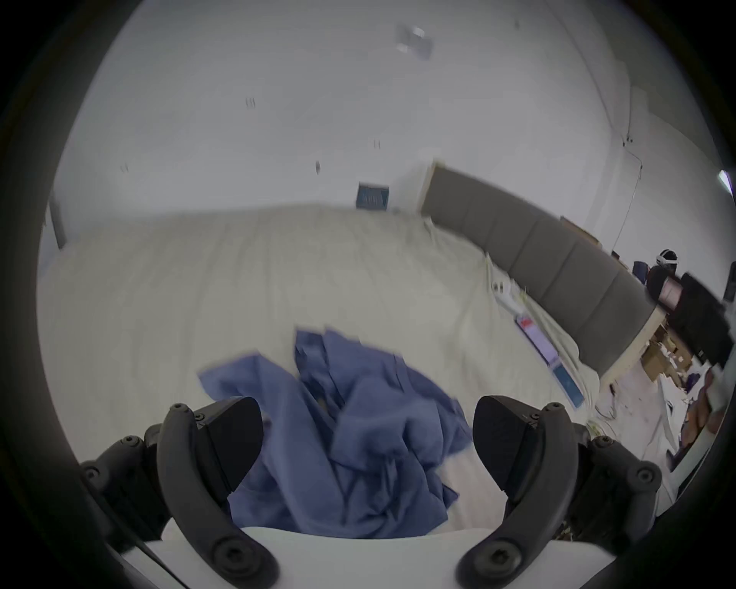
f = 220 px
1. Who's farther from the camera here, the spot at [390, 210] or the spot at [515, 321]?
The spot at [390, 210]
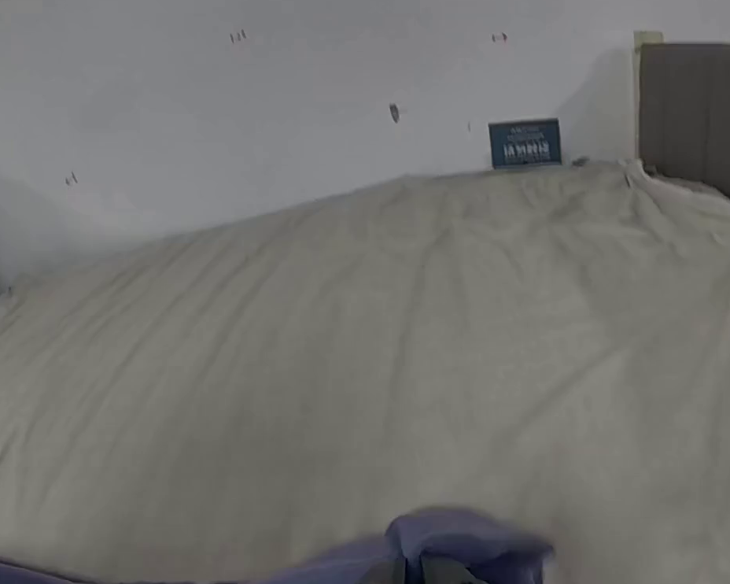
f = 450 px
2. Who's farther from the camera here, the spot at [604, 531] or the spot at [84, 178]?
The spot at [84, 178]
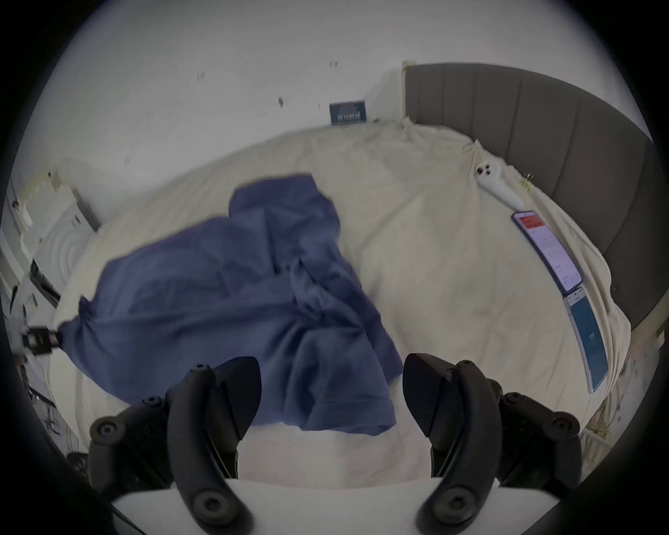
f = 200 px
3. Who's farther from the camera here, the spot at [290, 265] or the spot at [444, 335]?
The spot at [290, 265]
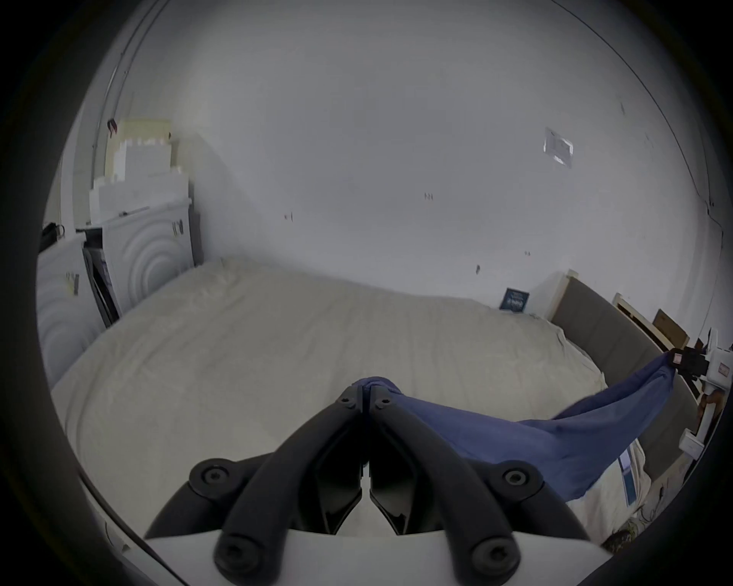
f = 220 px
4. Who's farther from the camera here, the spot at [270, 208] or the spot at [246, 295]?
The spot at [270, 208]
